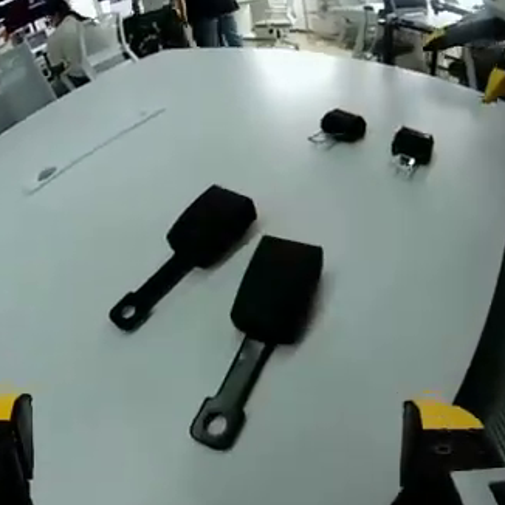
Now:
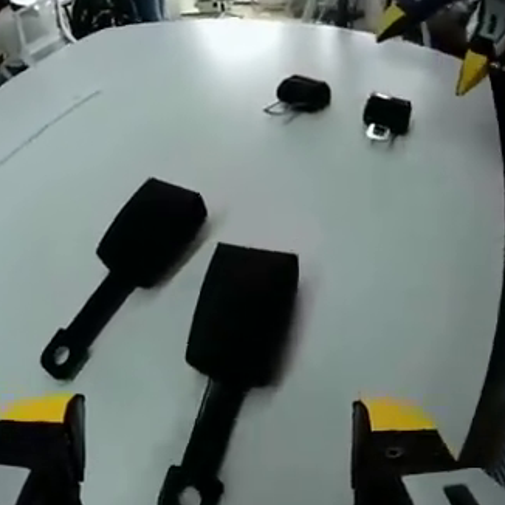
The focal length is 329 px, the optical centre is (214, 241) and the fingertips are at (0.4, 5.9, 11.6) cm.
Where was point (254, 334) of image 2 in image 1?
[283, 302]
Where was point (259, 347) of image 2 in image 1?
[288, 316]
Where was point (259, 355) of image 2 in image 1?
[288, 321]
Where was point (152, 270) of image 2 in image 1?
[209, 254]
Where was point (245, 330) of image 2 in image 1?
[277, 299]
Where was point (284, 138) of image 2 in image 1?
[324, 162]
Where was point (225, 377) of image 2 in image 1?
[259, 336]
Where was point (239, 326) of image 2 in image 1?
[272, 295]
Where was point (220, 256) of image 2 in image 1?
[263, 245]
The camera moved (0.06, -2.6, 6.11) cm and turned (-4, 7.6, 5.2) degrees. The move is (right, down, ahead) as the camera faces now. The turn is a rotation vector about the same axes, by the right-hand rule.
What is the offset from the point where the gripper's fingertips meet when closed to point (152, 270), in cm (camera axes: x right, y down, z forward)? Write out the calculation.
Same point in image 1: (209, 254)
Lens distortion: small
Without the rotation = (209, 254) rotated by (4, -7.6, -5.2) degrees = (165, 233)
Shift in y = 233 - 270 = -37 px
Pixels from centre = 233 - 241 = -8 px
Depth = (focal length * move down - pixels from centre * move ahead) / shift = (329 * (-2.6) - (-8) * 6.11) / (-37) = (-855.4 - (-48.88)) / (-37) = -806.52 / (-37) = 21.8 cm
Right of the camera = (x - centre x) * depth / focal length = (152 - 214) * 21.8 / 329 = -4.1 cm
Down from the camera = (y - centre y) * depth / focal length = (270 - 241) * 21.8 / 329 = 1.9 cm
Offset = (right, down, depth) - fingertips = (-4.1, 1.9, 21.8) - (0.4, 5.9, 11.6) = (-4.5, -4.0, 10.2) cm
Is that point where the fingertips would close? no
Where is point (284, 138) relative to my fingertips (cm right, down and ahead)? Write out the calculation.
Same point in image 1: (324, 162)
Lens distortion: too large to triangulate
Depth: about 30.2 cm
Right of the camera: about 6.8 cm
Down from the camera: about -9.9 cm
Offset = (right, down, depth) - fingertips = (6.8, -9.9, 30.2) - (0.4, 5.9, 11.6) = (6.4, -15.8, 18.6) cm
Is that point where the fingertips would close? no
